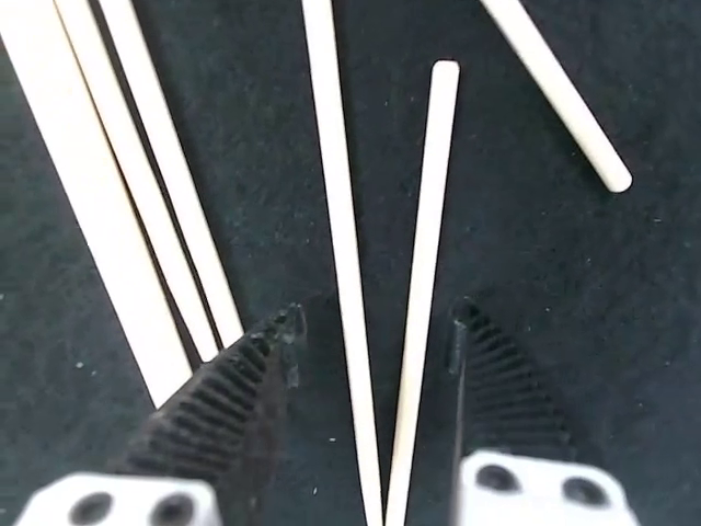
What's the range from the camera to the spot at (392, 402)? 14.5 cm
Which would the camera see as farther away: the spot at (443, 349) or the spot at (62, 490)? the spot at (443, 349)
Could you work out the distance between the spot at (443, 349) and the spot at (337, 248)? 4.3 cm
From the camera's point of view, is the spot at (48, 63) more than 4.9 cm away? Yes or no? yes
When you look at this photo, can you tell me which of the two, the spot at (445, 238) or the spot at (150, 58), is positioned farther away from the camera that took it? the spot at (445, 238)
